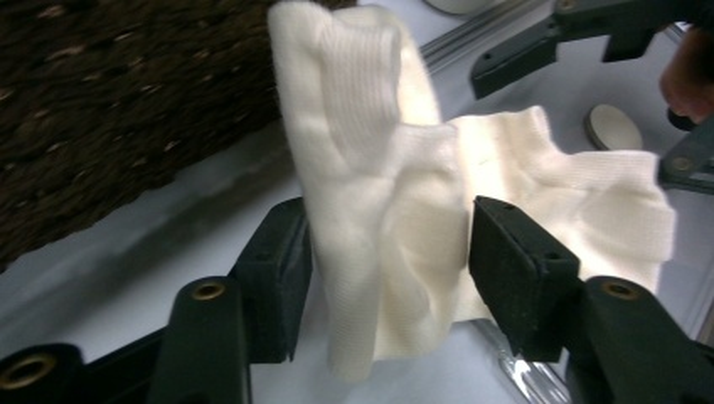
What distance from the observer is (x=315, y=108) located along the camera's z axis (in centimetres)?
7.4

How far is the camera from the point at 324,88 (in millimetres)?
73

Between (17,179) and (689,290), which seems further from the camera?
(689,290)

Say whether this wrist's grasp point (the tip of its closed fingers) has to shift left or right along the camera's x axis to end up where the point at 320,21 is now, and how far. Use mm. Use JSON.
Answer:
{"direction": "left", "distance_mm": 17}

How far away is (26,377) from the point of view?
52 mm

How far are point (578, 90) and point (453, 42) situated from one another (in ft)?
0.28

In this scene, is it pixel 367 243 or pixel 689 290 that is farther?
pixel 689 290

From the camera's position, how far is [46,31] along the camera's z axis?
6.7cm

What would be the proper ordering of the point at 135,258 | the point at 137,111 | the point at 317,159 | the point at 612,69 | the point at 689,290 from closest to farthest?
the point at 317,159 → the point at 137,111 → the point at 135,258 → the point at 689,290 → the point at 612,69

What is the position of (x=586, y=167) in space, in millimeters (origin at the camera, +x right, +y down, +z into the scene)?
(70, -11, 111)

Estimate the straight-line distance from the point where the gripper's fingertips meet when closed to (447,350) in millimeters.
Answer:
60

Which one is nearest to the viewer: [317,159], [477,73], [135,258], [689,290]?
[317,159]

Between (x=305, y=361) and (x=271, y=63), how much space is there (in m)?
0.10

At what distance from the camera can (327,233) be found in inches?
3.23

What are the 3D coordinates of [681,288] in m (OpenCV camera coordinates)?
(0.164, 0.044, 0.184)

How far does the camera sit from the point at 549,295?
6.8 centimetres

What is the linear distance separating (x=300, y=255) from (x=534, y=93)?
0.614 feet

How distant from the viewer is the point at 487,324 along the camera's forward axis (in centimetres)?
14.5

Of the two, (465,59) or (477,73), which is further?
(465,59)

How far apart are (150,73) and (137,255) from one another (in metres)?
0.06

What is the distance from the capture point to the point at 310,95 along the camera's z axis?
0.241 feet

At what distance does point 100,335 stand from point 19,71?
0.258 feet

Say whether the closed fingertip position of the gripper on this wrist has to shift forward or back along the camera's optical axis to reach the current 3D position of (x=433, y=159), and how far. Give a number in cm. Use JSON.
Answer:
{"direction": "back", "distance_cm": 2.5}

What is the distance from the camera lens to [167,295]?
0.12m

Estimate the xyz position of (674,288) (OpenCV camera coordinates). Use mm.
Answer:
(160, 44, 183)

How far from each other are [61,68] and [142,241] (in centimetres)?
6.5

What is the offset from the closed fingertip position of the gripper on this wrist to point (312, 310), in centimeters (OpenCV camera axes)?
(-2.5, 3.1, 1.4)
